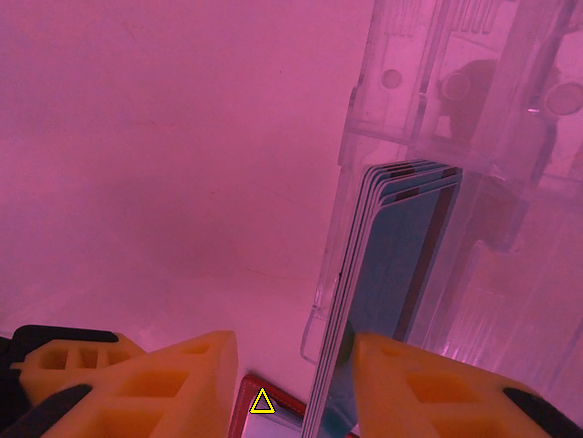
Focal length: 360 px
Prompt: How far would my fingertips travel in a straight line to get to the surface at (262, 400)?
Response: Measured at the fingertips, my distance to the surface at (262, 400) is 13.4 cm.

